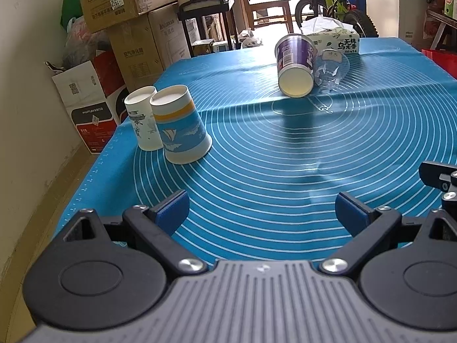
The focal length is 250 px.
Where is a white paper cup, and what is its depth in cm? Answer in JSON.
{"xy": [143, 117], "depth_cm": 29.5}
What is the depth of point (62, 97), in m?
0.879
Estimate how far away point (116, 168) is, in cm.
30.0
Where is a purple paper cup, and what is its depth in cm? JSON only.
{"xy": [294, 64], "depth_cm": 34.5}
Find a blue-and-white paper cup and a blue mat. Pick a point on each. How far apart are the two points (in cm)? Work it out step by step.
Blue-and-white paper cup: at (181, 123), depth ≈ 26.8 cm
Blue mat: at (263, 156), depth ≈ 28.2 cm
Gap in the image plane ≈ 10.1 cm
Depth gap = 28.2 - 26.8 = 1.4 cm
Distance = sqrt(gap in the image plane^2 + depth gap^2) = sqrt(10.1^2 + 1.4^2) = 10.2 cm
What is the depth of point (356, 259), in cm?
6.1
